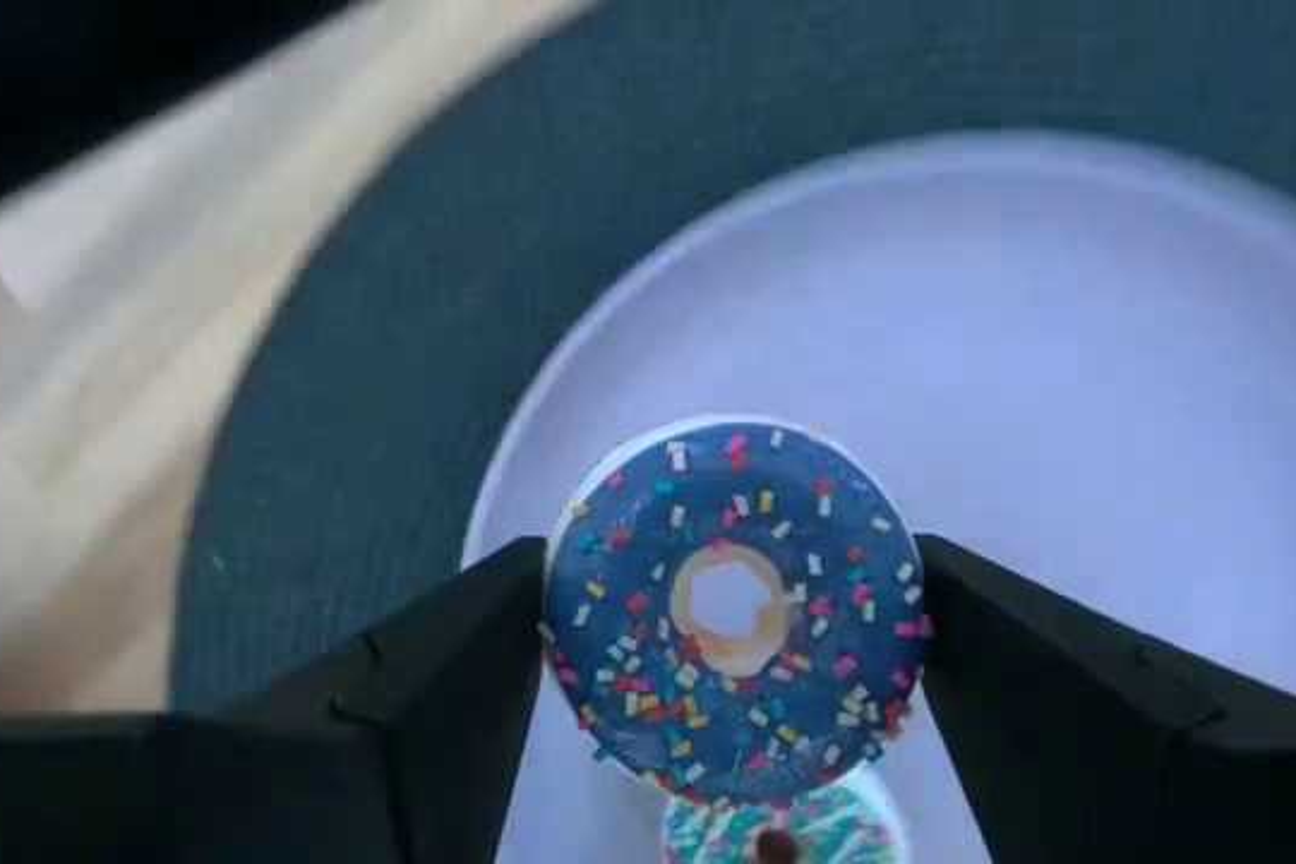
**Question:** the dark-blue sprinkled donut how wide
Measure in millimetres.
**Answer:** Looks like 46 millimeters.

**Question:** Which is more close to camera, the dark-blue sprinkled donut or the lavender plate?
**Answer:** Looks like the dark-blue sprinkled donut.

